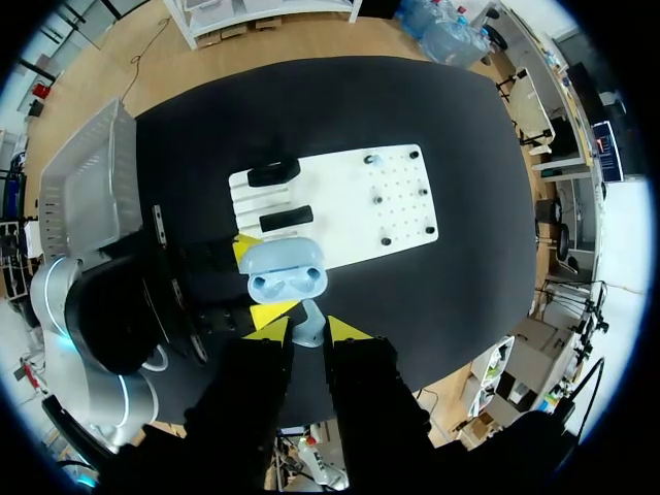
### How far away does the earbud case near 284,270 sit from the point where this was shot? (in millimetres) No need to be exact. Answer in JSON.
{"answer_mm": 117}

### Find the depth of point 363,246. (in millimetres) No need to be exact. Answer in JSON.
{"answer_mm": 303}

### Looking at this photo, what's the depth of point 206,103? (in millimetres) No need to be exact. Answer in JSON.
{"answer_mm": 269}

### How much more remote from the camera is point 185,223 than point 289,291? (in millimetres) No need to be exact. Answer in JSON.
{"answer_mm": 161}

### Depth reading at point 442,278? (in millimetres) No need to be exact. Answer in JSON.
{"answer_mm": 329}

### What's the camera depth reading for point 320,186? (in millimetres) No need to be exact. Answer in JSON.
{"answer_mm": 291}

